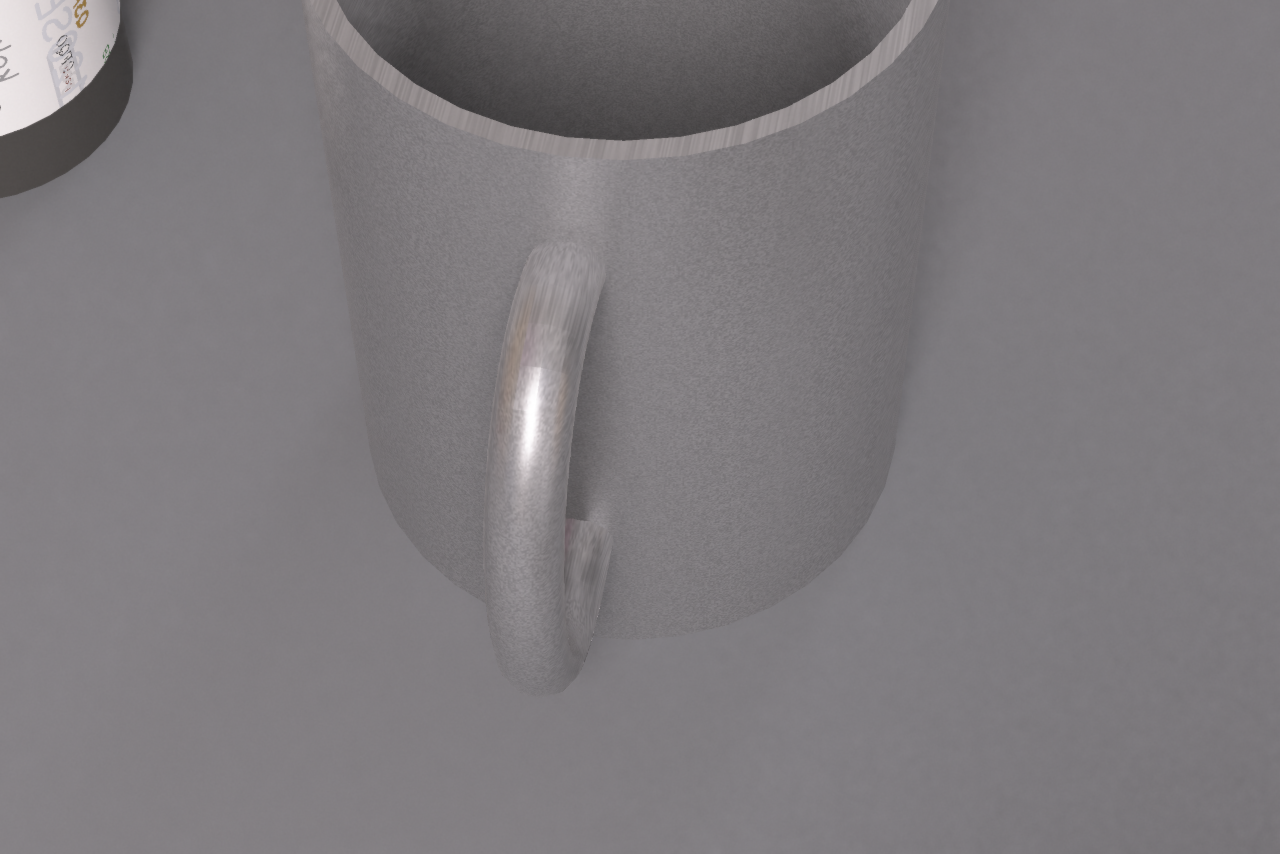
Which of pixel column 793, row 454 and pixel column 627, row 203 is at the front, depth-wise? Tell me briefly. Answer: Pixel column 627, row 203 sits closer.
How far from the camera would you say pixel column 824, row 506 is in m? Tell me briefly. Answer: 0.404 m from the camera.
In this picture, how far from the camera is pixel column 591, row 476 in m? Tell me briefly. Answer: Around 0.378 m.
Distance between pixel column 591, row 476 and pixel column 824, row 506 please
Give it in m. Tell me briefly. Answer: About 0.043 m.
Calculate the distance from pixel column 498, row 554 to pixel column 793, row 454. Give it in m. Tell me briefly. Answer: About 0.066 m, straight-line.
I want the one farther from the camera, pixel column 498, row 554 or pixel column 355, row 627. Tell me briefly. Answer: Pixel column 355, row 627 is more distant.
